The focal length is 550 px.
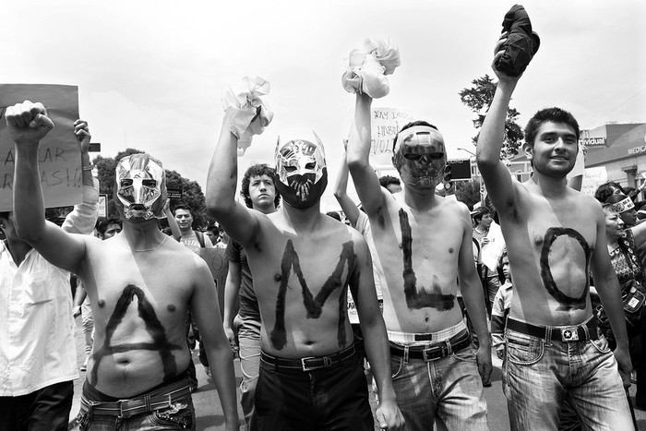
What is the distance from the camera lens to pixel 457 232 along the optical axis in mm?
3619

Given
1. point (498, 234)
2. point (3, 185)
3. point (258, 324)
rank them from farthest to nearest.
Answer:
point (498, 234)
point (258, 324)
point (3, 185)

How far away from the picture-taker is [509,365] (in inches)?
134

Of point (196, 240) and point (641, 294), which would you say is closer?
point (641, 294)

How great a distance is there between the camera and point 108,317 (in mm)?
2865

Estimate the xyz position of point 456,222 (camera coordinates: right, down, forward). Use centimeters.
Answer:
(88, 5, 365)

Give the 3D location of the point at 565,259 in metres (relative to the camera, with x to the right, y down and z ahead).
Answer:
(1.45, 0.27, 3.29)

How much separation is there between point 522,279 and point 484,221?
23.9 ft

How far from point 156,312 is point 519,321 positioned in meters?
2.14

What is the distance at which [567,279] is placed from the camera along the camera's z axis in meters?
3.28

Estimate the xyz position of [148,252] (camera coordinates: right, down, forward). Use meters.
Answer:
(-0.97, 0.20, 3.04)

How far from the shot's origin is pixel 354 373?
2.94m

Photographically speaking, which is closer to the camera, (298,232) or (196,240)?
(298,232)

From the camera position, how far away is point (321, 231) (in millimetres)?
3105

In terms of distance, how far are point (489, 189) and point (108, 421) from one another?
96.7 inches

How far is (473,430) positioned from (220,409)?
3690 millimetres

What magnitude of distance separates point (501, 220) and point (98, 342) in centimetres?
243

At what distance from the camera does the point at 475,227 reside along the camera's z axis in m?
10.9

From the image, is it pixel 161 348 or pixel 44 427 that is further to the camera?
pixel 44 427

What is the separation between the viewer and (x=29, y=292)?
12.1ft

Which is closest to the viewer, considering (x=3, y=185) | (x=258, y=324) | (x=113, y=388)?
(x=113, y=388)

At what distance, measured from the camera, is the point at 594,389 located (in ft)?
10.4

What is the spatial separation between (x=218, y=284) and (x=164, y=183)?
3.53 metres
